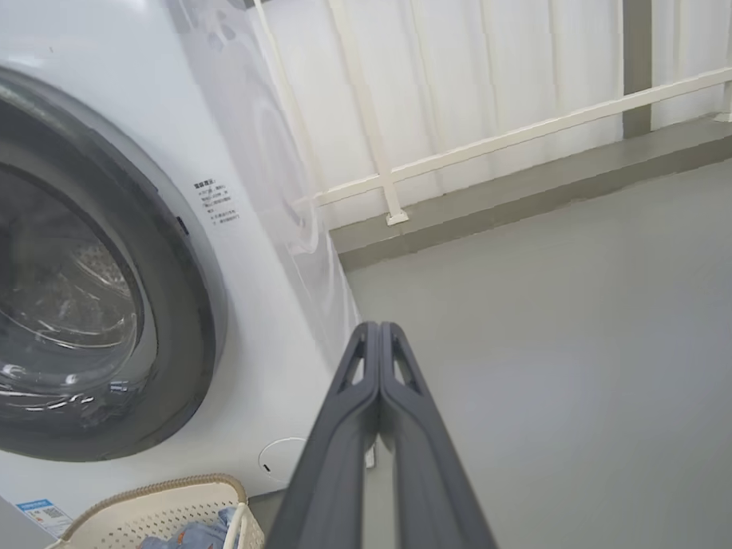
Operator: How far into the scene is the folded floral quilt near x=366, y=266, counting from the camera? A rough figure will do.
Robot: I'd need a view that shows the folded floral quilt, and this one doesn't.
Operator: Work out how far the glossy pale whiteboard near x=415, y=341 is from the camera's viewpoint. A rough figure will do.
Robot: I can't find the glossy pale whiteboard in this picture.
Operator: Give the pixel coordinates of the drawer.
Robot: I'd need a view that shows the drawer, and this one doesn't.
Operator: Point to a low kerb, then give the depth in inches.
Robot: x=574, y=175, 46 inches
